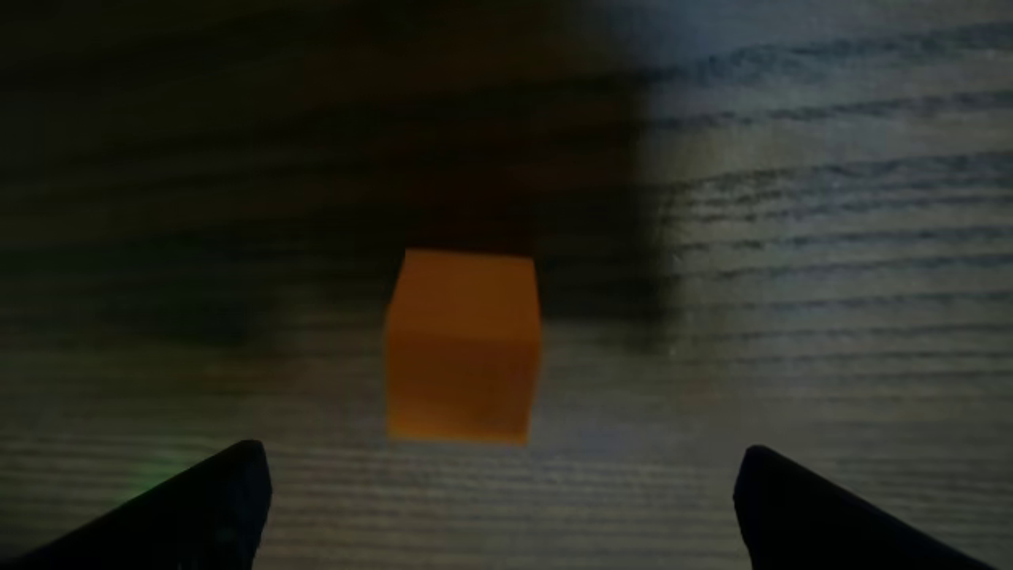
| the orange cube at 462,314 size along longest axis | 3.5 centimetres |
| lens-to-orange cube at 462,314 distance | 8.5 centimetres |
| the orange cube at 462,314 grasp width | 2.4 centimetres |
